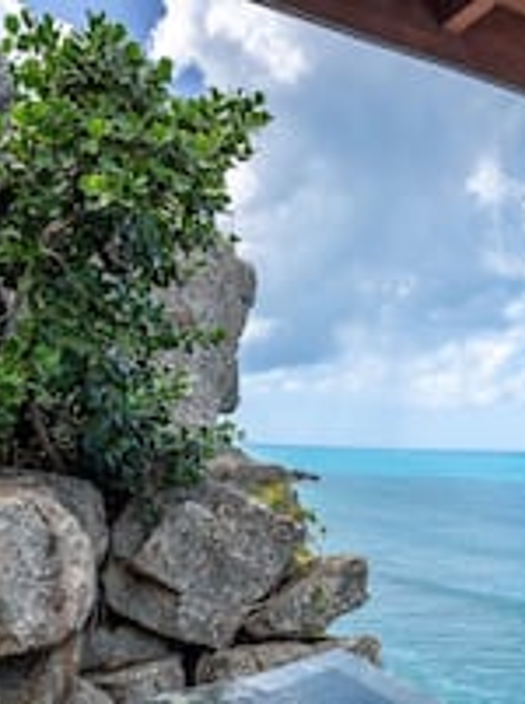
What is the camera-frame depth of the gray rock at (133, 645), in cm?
269.1
